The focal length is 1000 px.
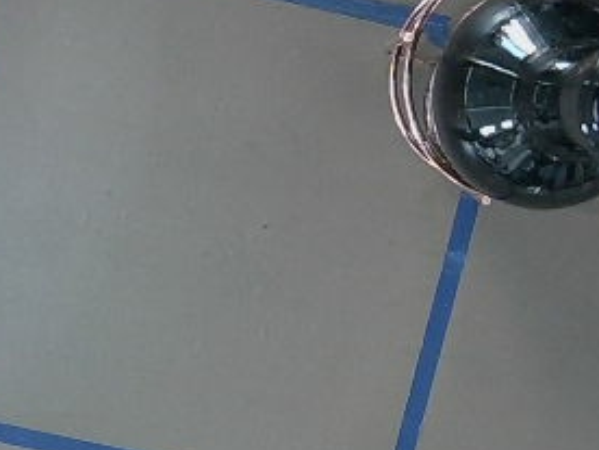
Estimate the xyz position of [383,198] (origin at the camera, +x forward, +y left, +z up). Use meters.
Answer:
(0.475, -0.040, 0.012)

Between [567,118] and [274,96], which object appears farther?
[274,96]

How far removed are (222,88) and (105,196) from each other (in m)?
0.076

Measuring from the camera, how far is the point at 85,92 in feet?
1.546

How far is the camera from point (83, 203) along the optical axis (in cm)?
47.9

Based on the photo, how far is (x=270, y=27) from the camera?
0.465 meters

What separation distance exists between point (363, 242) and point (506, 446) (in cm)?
12.5

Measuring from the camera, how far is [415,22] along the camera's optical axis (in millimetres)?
418

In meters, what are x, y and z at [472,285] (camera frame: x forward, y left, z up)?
(0.480, -0.083, -0.029)

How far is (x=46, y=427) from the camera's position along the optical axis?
1.630 ft

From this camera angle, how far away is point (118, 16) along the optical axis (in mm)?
466

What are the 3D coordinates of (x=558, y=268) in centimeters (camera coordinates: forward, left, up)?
(47.8, -12.5, -2.1)

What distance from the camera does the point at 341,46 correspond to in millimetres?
465

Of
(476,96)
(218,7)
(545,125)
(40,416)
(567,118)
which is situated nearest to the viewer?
(567,118)

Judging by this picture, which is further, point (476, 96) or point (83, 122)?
point (83, 122)

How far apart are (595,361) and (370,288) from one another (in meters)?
0.116

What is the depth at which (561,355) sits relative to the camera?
484 mm

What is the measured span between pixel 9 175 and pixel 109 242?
0.184ft

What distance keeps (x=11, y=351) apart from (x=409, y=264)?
0.197 metres

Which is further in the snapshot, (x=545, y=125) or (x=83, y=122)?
(x=83, y=122)

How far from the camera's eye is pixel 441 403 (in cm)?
48.9

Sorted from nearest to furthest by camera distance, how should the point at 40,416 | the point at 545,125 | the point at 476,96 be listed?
the point at 545,125
the point at 476,96
the point at 40,416

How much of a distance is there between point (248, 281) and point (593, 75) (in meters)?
0.283
